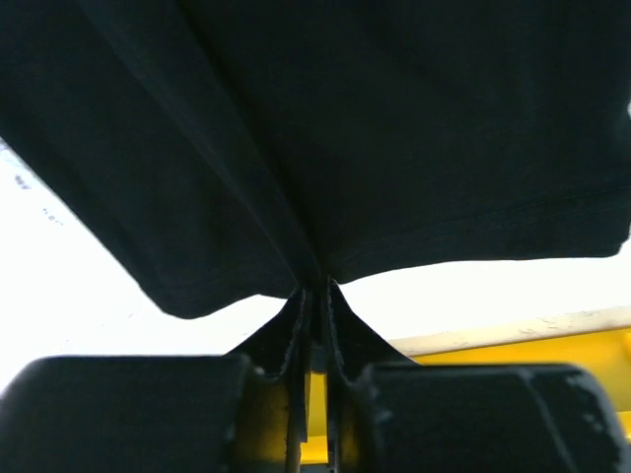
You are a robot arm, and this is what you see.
the point at (287, 308) distance from lens: 10.9 centimeters
the point at (446, 392) distance from lens: 3.2 centimeters
the point at (506, 308) distance from lens: 21.2 centimeters
the point at (406, 61) distance from lens: 11.9 centimeters
the point at (179, 121) distance from lens: 13.4 centimeters
